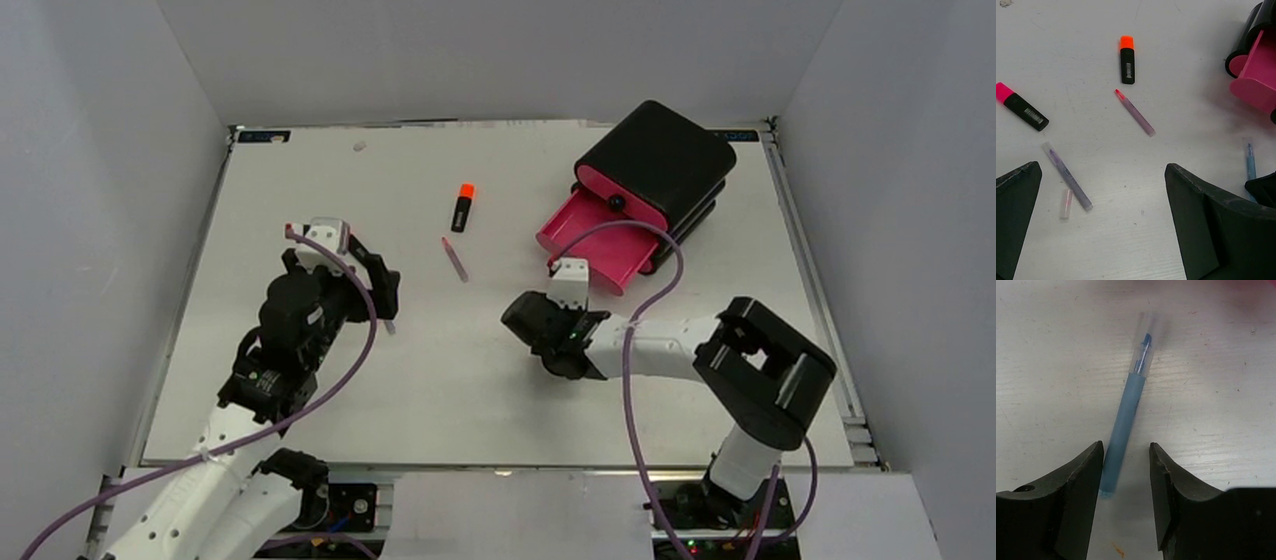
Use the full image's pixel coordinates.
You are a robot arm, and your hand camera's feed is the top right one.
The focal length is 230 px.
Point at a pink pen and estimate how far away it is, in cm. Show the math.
Position in the image: (1135, 112)
Endpoints: (1114, 90), (1153, 134)
Size in the image = sqrt((1153 - 1114)**2 + (134 - 90)**2) = 59 px
Real size ~ 10.5 cm
Distance from the camera = focal length * real size / size in the image = 230 * 10.5 / 59 = 40.9 cm
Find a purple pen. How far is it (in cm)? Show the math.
Position in the image: (1068, 177)
Endpoints: (1044, 143), (1090, 209)
Size in the image = sqrt((1090 - 1044)**2 + (209 - 143)**2) = 80 px
Real size ~ 12.2 cm
Distance from the camera = focal length * real size / size in the image = 230 * 12.2 / 80 = 35.1 cm
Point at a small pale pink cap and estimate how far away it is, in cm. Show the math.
Position in the image: (1066, 203)
Endpoints: (1063, 220), (1068, 188)
Size in the image = sqrt((1068 - 1063)**2 + (220 - 188)**2) = 32 px
Real size ~ 4.4 cm
Distance from the camera = focal length * real size / size in the image = 230 * 4.4 / 32 = 31.6 cm
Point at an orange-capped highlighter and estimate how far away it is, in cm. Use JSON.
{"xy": [1127, 58], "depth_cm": 42.6}
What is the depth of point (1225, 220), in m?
0.072
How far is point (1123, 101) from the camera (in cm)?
40.1
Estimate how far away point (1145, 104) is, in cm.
40.9
